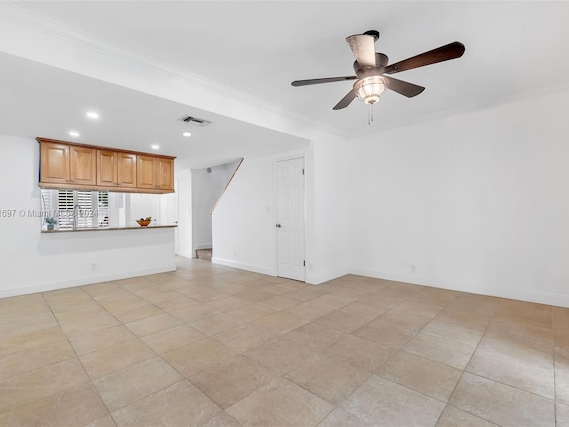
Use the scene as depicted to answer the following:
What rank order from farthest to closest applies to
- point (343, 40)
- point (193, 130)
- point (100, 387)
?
point (193, 130)
point (343, 40)
point (100, 387)

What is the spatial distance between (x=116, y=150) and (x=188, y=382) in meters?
4.57

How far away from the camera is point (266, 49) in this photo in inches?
101

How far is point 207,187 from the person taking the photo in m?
8.07

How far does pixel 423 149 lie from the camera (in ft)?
14.7

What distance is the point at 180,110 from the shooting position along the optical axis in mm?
3209

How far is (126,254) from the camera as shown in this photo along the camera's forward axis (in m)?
5.41

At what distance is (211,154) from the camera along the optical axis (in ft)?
18.9

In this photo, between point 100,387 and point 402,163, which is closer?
point 100,387

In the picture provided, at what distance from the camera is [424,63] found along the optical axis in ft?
6.94

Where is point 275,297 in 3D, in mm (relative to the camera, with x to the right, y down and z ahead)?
(-119, 1213, 4062)

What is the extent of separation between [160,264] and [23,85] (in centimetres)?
392

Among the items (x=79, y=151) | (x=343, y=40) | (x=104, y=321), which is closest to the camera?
(x=343, y=40)

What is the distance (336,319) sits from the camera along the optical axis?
3185 mm

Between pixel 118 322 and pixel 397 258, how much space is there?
4.19 m

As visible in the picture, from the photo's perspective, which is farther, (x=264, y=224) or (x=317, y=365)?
(x=264, y=224)

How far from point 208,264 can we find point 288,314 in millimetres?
3834

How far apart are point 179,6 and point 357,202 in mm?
4155

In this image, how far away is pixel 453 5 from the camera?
2016mm

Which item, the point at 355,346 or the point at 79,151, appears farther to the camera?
the point at 79,151

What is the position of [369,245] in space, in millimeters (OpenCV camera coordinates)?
(1584, 589, 5188)

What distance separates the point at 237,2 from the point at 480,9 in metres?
1.79

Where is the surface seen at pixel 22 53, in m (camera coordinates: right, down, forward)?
(-1.97, -1.21, 2.16)
